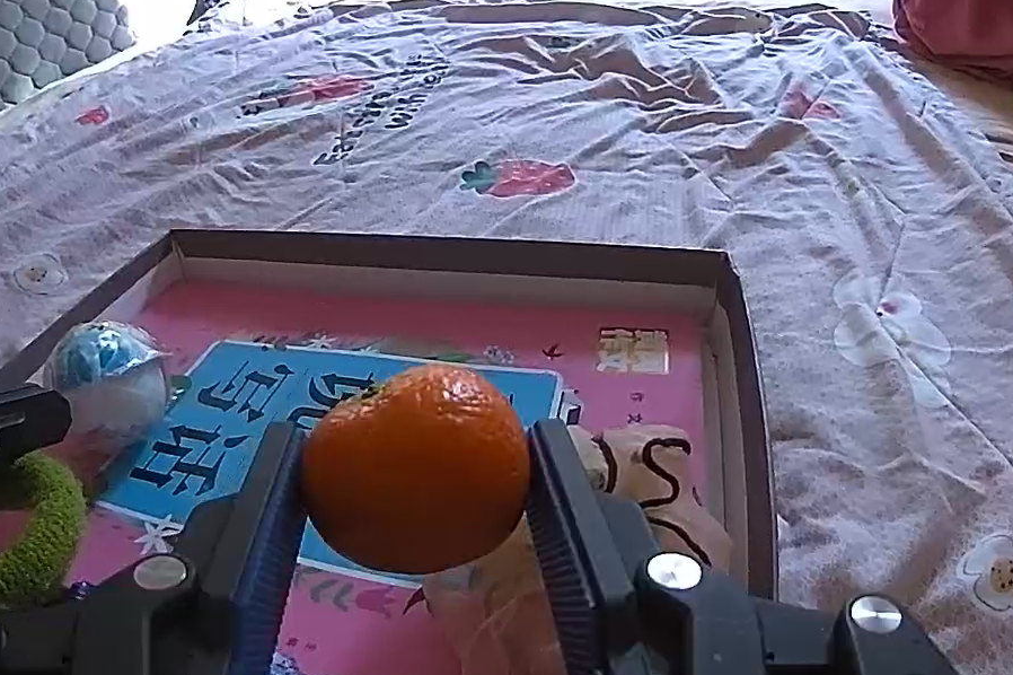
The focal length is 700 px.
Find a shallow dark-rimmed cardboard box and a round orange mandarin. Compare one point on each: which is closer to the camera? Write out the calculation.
Shallow dark-rimmed cardboard box: pixel (752, 409), depth ≈ 21.2 cm
Round orange mandarin: pixel (414, 466), depth ≈ 10.0 cm
Compare the depths: 10.0 < 21.2
Closer: round orange mandarin
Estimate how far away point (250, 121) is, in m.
0.605
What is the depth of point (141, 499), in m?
0.239
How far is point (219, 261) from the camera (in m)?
0.382
